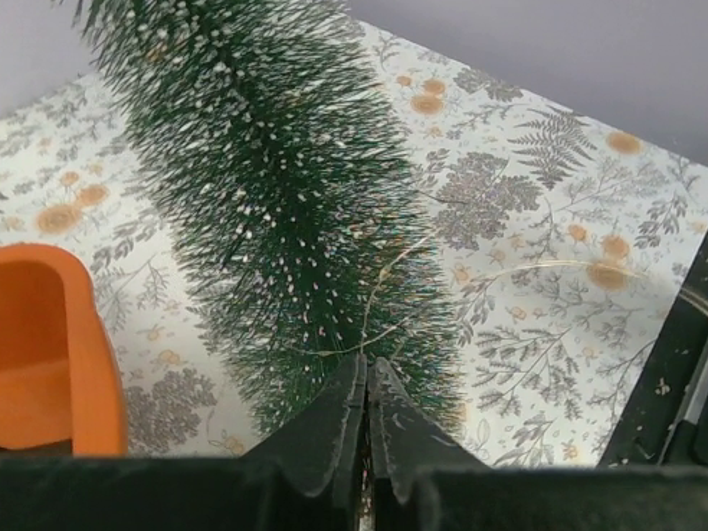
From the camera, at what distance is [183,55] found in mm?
180

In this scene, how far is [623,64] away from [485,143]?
0.659 ft

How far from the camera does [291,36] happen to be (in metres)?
0.192

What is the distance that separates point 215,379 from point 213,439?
5.1 cm

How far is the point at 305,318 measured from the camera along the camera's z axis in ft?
0.761

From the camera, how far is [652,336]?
48.6 cm

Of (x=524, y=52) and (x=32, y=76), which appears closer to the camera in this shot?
(x=32, y=76)

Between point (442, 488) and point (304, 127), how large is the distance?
0.611 ft

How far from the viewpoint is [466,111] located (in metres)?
0.689

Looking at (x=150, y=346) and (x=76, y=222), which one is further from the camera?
(x=76, y=222)

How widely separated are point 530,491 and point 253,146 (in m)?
0.183

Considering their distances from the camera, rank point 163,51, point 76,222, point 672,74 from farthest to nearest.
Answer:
1. point 672,74
2. point 76,222
3. point 163,51

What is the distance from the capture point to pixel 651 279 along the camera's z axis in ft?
1.732

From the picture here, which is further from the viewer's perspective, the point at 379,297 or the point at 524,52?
the point at 524,52

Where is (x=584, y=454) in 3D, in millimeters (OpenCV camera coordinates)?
(176, 144, 414)

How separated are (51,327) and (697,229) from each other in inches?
24.03

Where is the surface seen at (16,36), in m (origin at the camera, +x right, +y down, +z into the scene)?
(-0.361, -0.244, 0.621)

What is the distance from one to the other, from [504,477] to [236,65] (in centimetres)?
17.9

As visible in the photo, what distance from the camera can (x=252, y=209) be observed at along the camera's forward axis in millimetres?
210

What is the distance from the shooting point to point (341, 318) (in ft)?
0.765

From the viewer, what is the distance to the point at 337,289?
23.0cm

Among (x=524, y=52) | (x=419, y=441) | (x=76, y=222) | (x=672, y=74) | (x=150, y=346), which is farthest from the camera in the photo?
(x=524, y=52)

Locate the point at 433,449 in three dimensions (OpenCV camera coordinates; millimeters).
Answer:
(12, 28, 83)
